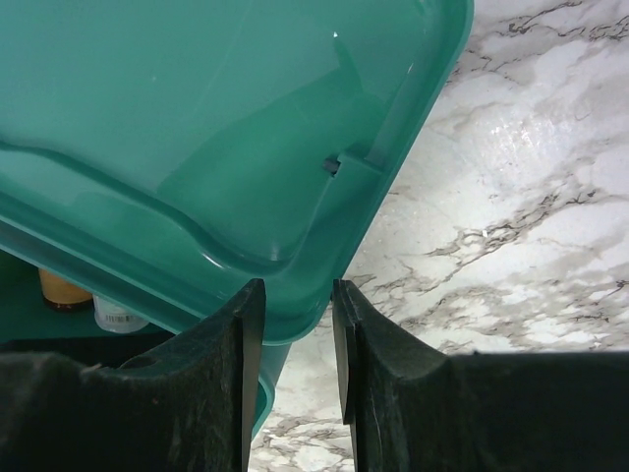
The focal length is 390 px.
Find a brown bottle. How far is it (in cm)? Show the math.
Location: (64, 297)
Edges: (42, 286), (86, 308)
Size in pixels = √((86 − 42)² + (308 − 286)²) = 49 px
True size ≈ 3.6 cm
Depth = focal length × true size ÷ size in pixels = 390 × 3.6 ÷ 49 = 28.7 cm
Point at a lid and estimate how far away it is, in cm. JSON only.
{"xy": [198, 147], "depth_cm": 16.7}
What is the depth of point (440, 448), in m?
0.039
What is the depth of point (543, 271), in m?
0.246
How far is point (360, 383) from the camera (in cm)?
7.1
